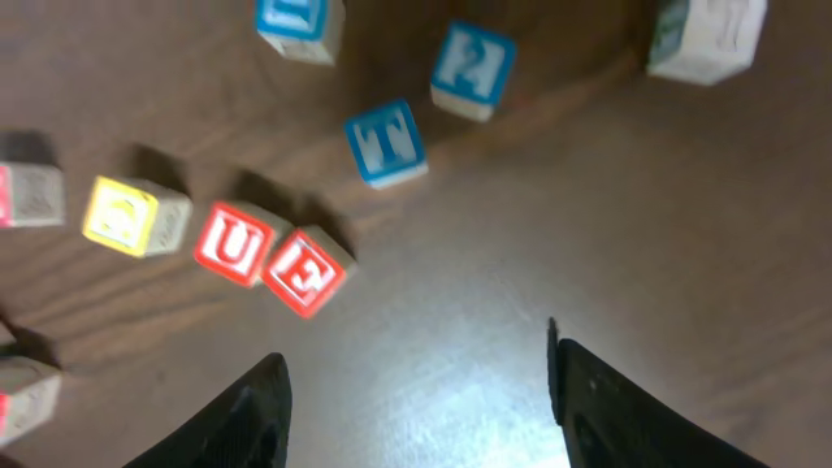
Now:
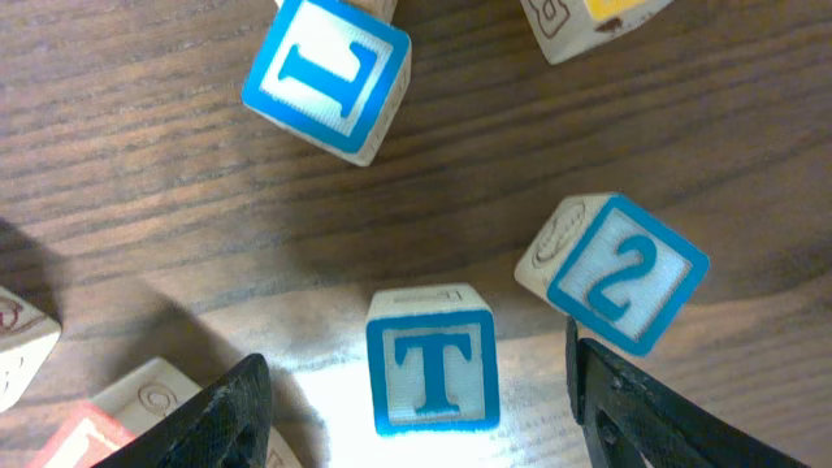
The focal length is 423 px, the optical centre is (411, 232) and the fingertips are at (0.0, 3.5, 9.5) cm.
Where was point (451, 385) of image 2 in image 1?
[395, 145]
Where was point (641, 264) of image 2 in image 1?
[479, 57]
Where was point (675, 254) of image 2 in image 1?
[495, 45]
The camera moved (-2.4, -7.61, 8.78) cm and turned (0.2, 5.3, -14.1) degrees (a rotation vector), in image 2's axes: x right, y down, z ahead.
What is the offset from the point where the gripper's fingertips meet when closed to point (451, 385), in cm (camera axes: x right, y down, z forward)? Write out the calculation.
In image 1: (395, 145)
Lens distortion: small
Without the rotation = (395, 145) rotated by (-0.2, -5.3, 14.1) degrees = (378, 140)
Shift in y = 140 - 385 = -245 px
Pixels from centre = 140 - 232 = -92 px
Depth = (focal length * move down - pixels from centre * move ahead) / shift = (423 * (-7.61) - (-92) * 8.78) / (-245) = (-3219.03 - (-807.76)) / (-245) = -2411.27 / (-245) = 9.8 cm
Right of the camera = (x - centre x) * depth / focal length = (451 - 411) * 9.8 / 423 = 0.9 cm
Down from the camera = (y - centre y) * depth / focal length = (385 - 232) * 9.8 / 423 = 3.5 cm
Offset = (right, down, depth) - fingertips = (0.9, 3.5, 9.8) - (0.0, 3.5, 9.5) = (0.9, 0.0, 0.3) cm
Is that point where the fingertips would close? yes
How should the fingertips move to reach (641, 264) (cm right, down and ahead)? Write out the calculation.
In image 1: (479, 57)
Lens distortion: small
Without the rotation = (479, 57) rotated by (-0.2, -5.3, 14.1) degrees = (479, 78)
Shift in y = 78 - 264 = -186 px
Pixels from centre = 78 - 232 = -154 px
Depth = (focal length * move down - pixels from centre * move ahead) / shift = (423 * (-7.61) - (-154) * 8.78) / (-186) = (-3219.03 - (-1352.12)) / (-186) = -1866.91 / (-186) = 10.0 cm
Right of the camera = (x - centre x) * depth / focal length = (641 - 411) * 10.0 / 423 = 5.4 cm
Down from the camera = (y - centre y) * depth / focal length = (264 - 232) * 10.0 / 423 = 0.8 cm
Offset = (right, down, depth) - fingertips = (5.4, 0.8, 10.0) - (0.0, 3.5, 9.5) = (5.4, -2.7, 0.5) cm
Is that point where the fingertips would close? no
